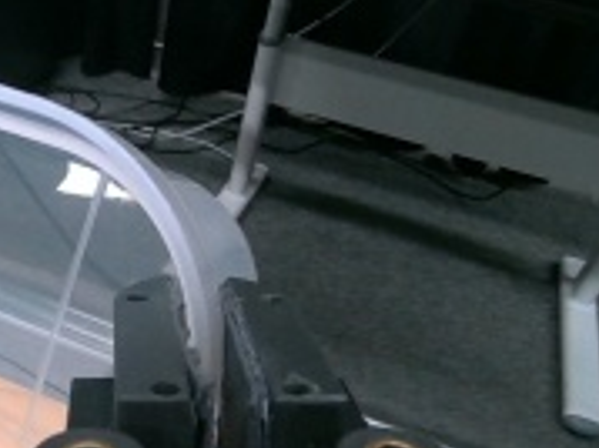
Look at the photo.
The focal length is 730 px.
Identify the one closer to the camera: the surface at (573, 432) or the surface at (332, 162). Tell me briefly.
Closer: the surface at (573, 432)
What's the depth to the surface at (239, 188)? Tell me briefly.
Around 5.5 ft.
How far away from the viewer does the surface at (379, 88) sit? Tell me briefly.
Close to 5.1 ft.
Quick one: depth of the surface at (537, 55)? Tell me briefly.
It's about 5.9 ft away.
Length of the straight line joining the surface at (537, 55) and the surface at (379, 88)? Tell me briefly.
I'd say 1.5 ft.
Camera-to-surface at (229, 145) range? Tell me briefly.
6.2 ft, roughly.
